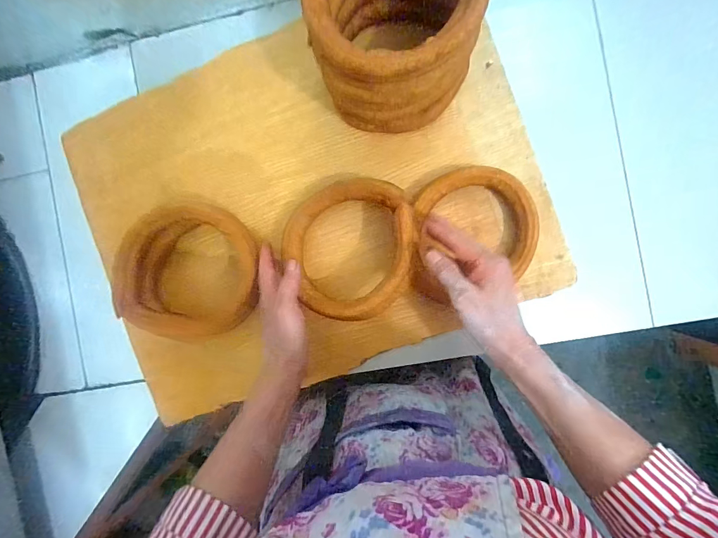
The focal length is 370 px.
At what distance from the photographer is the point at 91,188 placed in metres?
0.53

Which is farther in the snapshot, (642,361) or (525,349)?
(642,361)

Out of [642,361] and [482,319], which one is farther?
[642,361]

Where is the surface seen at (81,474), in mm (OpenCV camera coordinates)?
(-389, 288, 523)

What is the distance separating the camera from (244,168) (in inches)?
19.83

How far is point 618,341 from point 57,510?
1.46 metres

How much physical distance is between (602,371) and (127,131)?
1471 millimetres

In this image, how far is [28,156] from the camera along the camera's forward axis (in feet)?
1.78

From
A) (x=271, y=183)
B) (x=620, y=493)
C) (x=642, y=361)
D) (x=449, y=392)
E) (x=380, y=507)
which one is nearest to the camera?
(x=380, y=507)

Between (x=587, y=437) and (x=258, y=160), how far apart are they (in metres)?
0.47

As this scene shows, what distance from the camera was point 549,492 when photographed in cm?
27.2

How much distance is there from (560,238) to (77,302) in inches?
25.96

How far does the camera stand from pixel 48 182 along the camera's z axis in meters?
0.54

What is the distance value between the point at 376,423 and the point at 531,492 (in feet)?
0.52

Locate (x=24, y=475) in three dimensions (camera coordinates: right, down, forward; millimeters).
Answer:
(-428, 263, 476)

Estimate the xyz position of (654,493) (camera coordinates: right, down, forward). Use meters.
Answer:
(0.206, 0.156, 0.259)

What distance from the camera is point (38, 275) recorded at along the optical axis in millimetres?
526

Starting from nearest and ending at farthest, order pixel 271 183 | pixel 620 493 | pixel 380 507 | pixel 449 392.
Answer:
pixel 380 507
pixel 620 493
pixel 449 392
pixel 271 183

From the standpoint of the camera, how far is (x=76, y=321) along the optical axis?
0.53m

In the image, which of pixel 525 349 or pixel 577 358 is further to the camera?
pixel 577 358

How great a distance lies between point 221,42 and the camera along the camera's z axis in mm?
521

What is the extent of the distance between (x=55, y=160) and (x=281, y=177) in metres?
0.34

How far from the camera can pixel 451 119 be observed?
0.47 metres
